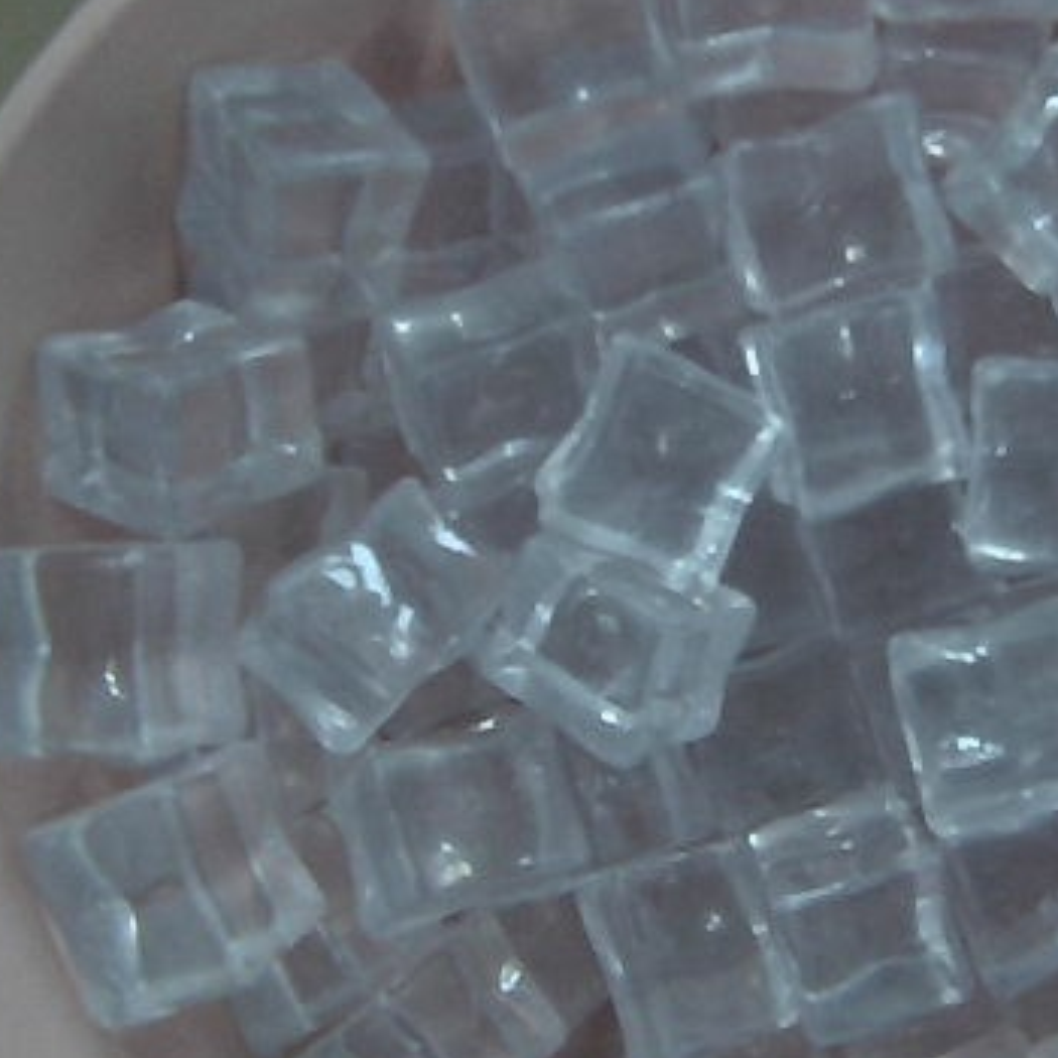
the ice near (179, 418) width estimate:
29 millimetres.
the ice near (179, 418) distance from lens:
157 millimetres.
